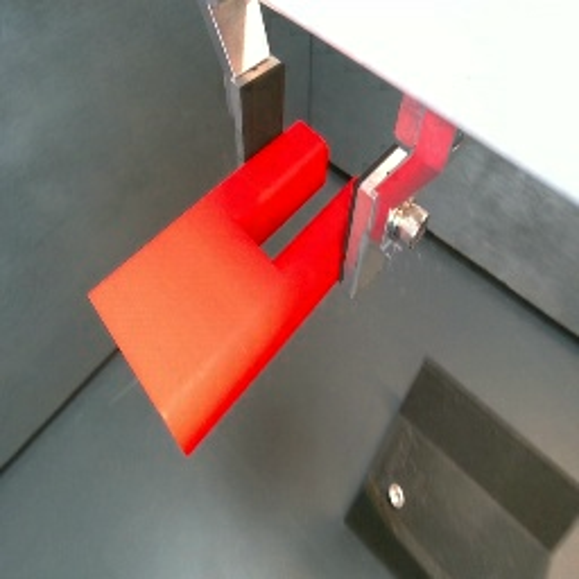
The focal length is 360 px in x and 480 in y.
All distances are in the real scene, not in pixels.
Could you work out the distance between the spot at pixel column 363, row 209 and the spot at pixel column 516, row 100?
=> 5.4 cm
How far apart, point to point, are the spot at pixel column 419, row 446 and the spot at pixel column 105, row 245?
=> 28.1 cm
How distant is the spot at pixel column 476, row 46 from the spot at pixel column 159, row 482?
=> 27.6 cm
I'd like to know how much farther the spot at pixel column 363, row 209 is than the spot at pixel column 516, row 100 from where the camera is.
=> 5.1 cm
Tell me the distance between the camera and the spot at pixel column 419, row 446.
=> 27.0 cm
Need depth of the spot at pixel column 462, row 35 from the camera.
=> 6.4 cm
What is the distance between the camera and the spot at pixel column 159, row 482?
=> 26.4 cm
